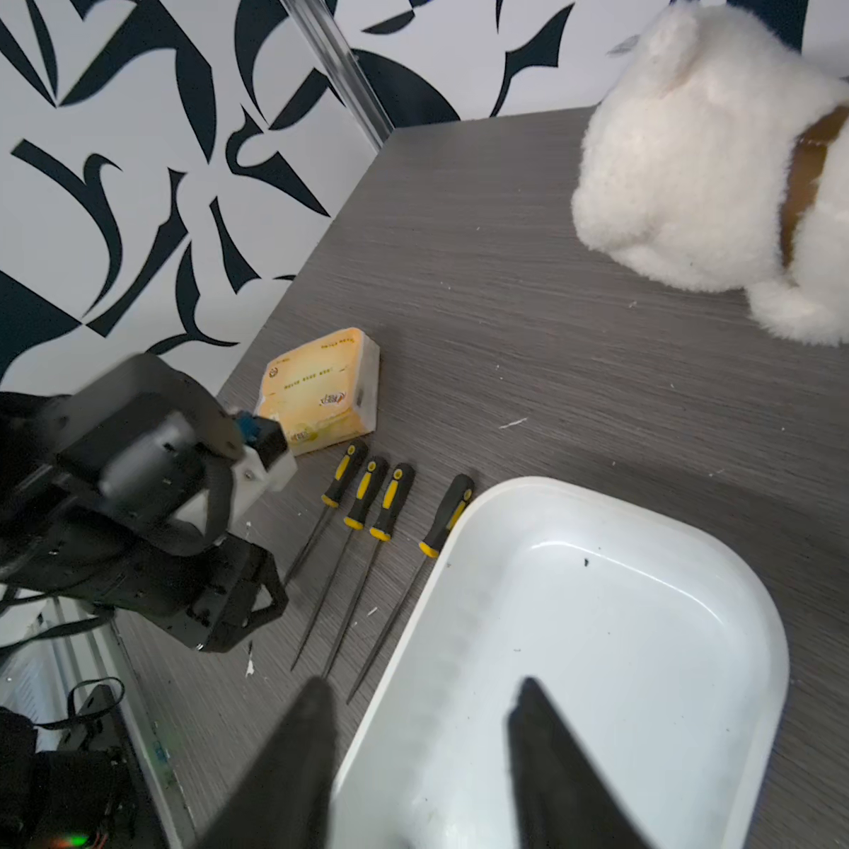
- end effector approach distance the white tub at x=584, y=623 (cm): 14.3
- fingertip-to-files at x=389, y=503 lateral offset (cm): left: 3.7
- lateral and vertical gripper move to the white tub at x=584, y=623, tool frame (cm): right: 8.9 and down: 13.6
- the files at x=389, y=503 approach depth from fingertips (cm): 26.2
